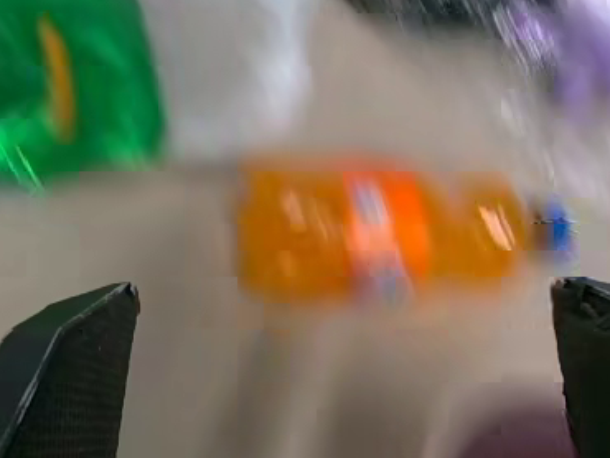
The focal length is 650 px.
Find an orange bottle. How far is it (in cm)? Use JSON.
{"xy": [361, 229], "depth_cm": 26.7}
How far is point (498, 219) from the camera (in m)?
0.299
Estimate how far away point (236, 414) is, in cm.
25.0
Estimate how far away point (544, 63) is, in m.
0.435
